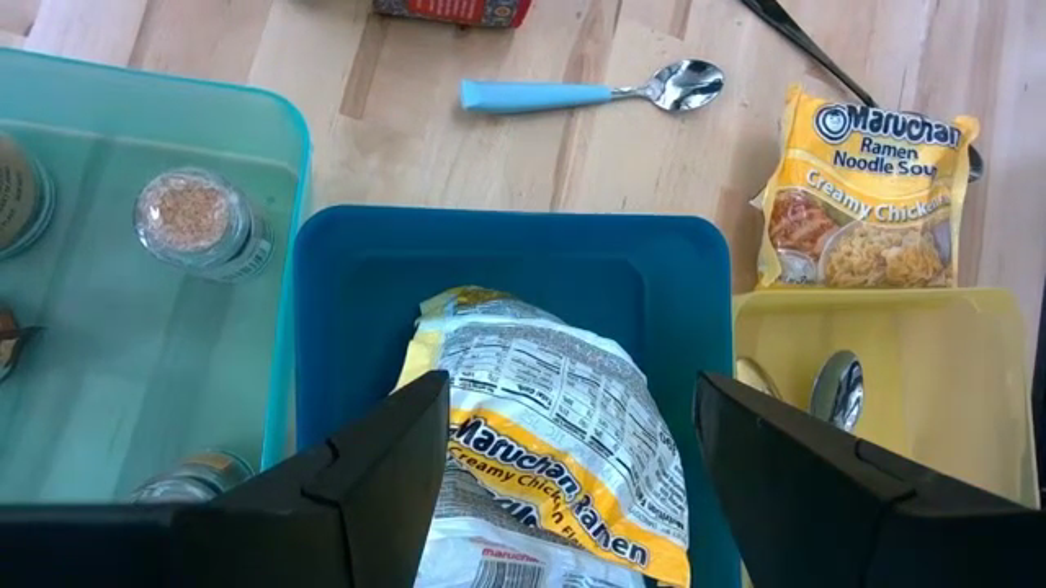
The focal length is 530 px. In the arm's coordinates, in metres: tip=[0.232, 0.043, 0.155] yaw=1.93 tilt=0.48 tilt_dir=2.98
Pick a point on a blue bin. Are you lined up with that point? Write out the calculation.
Blue bin: pixel (509, 245)
Spot straight below the gripper: (502, 368)
Offset right in the picture: about 0.020 m
Offset up in the picture: about 0.057 m
Picture right, in the arm's axes = (cos(yaw), sin(yaw)) = (cos(1.93), sin(1.93)) = (-0.352, 0.936)
Picture up, in the arm's axes = (-sin(yaw), cos(yaw)) = (-0.936, -0.352)
Move = offset right * picture right + offset up * picture up = 0.020 * (-0.352, 0.936) + 0.057 * (-0.936, -0.352) = (-0.060, -0.001) m
New position = tip + move = (0.232, 0.043) + (-0.060, -0.001) = (0.172, 0.042) m
Length of the move = sqrt((-0.060)^2 + (-0.001)^2) = 0.060 m
Lined up (within 0.02 m)? 0.060 >= 0.02, so no
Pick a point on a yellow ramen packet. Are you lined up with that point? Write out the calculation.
Yellow ramen packet: pixel (556, 427)
Spot straight below the gripper: (502, 368)
Offset right in the picture: about 0.018 m
Offset up in the picture: about -0.021 m
Picture right, in the arm's axes = (cos(yaw), sin(yaw)) = (cos(1.93), sin(1.93)) = (-0.352, 0.936)
Picture up, in the arm's axes = (-sin(yaw), cos(yaw)) = (-0.936, -0.352)
Move = offset right * picture right + offset up * picture up = 0.018 * (-0.352, 0.936) + (-0.021) * (-0.936, -0.352) = (0.013, 0.024) m
New position = tip + move = (0.232, 0.043) + (0.013, 0.024) = (0.245, 0.067) m
Length of the move = sqrt(0.013^2 + 0.024^2) = 0.027 m
Lined up (within 0.02 m)? 0.027 >= 0.02, so no
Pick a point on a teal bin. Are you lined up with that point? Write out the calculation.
Teal bin: pixel (98, 327)
Spot straight below the gripper: (502, 368)
Offset right in the picture: about -0.165 m
Offset up in the picture: about 0.016 m
Picture right, in the arm's axes = (cos(yaw), sin(yaw)) = (cos(1.93), sin(1.93)) = (-0.352, 0.936)
Picture up, in the arm's axes = (-sin(yaw), cos(yaw)) = (-0.936, -0.352)
Move = offset right * picture right + offset up * picture up = -0.165 * (-0.352, 0.936) + 0.016 * (-0.936, -0.352) = (0.043, -0.160) m
New position = tip + move = (0.232, 0.043) + (0.043, -0.160) = (0.275, -0.117) m
Length of the move = sqrt(0.043^2 + (-0.160)^2) = 0.166 m
Lined up (within 0.02 m)? 0.166 >= 0.02, so no
